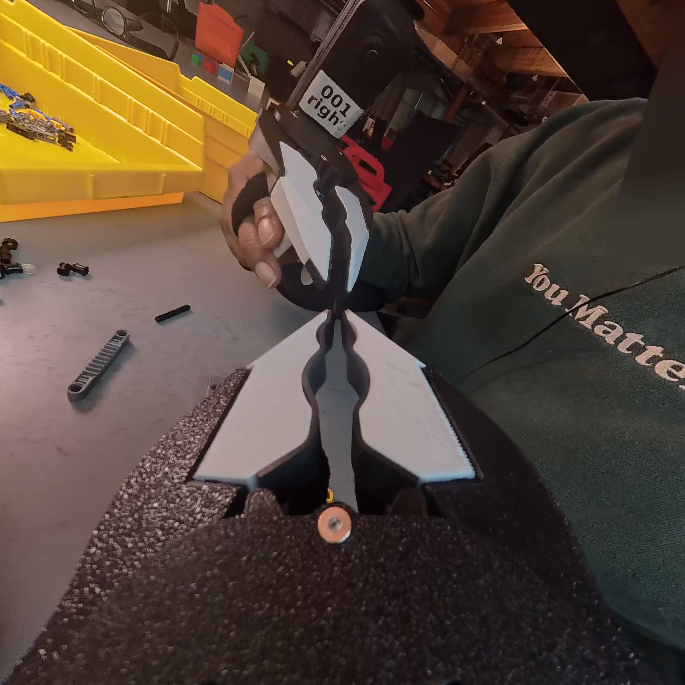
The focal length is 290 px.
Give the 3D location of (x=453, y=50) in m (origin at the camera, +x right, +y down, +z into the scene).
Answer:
(1.849, -4.858, 4.781)

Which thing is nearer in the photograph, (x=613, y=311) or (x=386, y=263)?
(x=613, y=311)

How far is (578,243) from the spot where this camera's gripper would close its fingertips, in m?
0.194

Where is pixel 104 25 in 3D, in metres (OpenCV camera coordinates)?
(-0.518, -0.689, 0.626)

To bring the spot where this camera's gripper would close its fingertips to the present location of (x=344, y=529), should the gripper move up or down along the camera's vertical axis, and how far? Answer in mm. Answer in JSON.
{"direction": "down", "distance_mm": 48}

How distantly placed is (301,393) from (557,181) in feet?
0.972

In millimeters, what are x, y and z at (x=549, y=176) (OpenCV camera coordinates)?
(193, -155, 268)

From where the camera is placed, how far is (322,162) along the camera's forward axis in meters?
0.198

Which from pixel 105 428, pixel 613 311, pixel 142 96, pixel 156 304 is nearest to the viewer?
pixel 105 428

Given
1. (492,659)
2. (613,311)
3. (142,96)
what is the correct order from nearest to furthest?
(492,659) → (613,311) → (142,96)

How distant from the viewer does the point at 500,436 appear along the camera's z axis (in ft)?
0.241

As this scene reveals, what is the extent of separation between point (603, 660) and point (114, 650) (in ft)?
0.216

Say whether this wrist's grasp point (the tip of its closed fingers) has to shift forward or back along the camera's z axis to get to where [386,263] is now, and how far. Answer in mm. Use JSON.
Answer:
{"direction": "forward", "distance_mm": 254}

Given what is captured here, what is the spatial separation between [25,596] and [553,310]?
0.311 metres

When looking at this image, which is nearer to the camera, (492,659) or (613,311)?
(492,659)

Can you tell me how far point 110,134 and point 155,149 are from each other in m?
0.065

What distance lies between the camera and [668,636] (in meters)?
0.141

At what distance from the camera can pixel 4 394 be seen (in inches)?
5.84

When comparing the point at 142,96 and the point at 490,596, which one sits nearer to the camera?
the point at 490,596

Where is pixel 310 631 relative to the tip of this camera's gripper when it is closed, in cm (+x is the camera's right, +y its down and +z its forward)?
(-0.5, 5.5, -11.2)

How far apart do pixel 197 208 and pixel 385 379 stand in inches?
16.04

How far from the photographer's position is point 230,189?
21.4 centimetres

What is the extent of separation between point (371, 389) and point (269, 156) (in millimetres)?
146

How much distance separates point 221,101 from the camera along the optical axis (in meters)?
0.505

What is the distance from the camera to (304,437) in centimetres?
7.2

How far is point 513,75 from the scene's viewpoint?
4.869m

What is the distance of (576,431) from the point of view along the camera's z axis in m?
0.172
